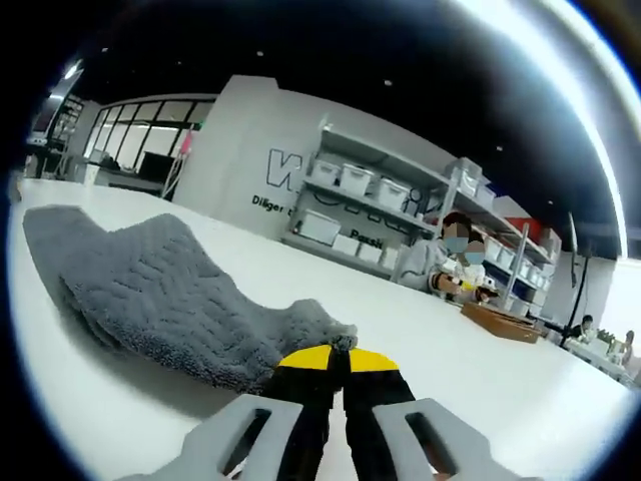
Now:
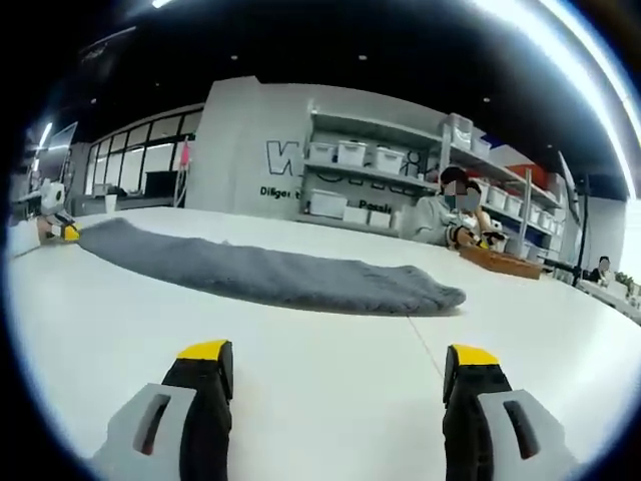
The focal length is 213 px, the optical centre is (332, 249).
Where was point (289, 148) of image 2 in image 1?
[292, 161]
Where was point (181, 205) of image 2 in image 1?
[168, 196]
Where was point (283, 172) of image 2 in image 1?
[280, 185]
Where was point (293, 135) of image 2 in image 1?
[299, 149]
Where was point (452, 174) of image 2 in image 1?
[458, 221]
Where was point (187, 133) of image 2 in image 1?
[194, 122]
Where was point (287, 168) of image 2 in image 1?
[285, 182]
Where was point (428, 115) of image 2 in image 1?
[438, 155]
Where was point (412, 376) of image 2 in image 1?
out of view
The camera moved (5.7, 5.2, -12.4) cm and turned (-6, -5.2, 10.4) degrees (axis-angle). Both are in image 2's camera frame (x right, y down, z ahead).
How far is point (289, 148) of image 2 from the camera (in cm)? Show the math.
Match in image 1: (292, 161)
Lens distortion: too large to triangulate
Estimated depth ~ 250.3 cm
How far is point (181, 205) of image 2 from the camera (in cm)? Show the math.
Match in image 1: (168, 196)
Lens distortion: too large to triangulate
Estimated depth ~ 244.2 cm
